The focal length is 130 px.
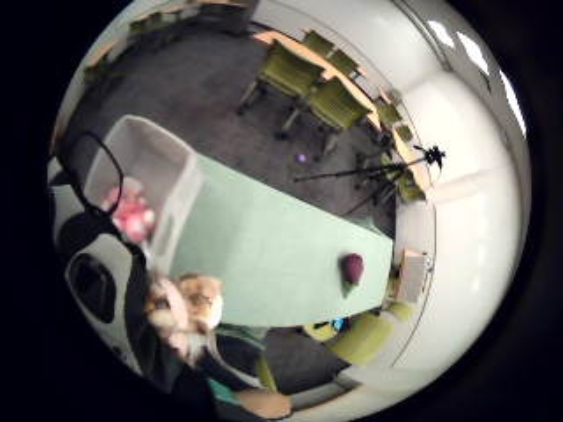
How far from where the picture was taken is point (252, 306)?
309 mm

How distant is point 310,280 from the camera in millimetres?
403

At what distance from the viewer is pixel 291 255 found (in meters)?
0.388

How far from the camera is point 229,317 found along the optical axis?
0.902ft

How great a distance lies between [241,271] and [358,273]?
42.5cm

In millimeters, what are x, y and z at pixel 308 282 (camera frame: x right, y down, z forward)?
(77, 265, 400)

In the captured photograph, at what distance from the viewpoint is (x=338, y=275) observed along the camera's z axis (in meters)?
0.458

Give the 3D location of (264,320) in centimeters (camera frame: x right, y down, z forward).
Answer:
(-6.4, 35.9, 31.4)

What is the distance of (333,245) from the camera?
0.467 metres

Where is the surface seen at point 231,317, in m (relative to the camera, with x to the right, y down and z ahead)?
(-0.152, 0.320, 0.277)

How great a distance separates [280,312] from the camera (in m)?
0.339

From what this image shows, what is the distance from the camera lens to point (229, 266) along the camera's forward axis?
0.307 m

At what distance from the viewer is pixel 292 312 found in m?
0.354

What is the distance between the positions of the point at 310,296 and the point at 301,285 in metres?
0.061
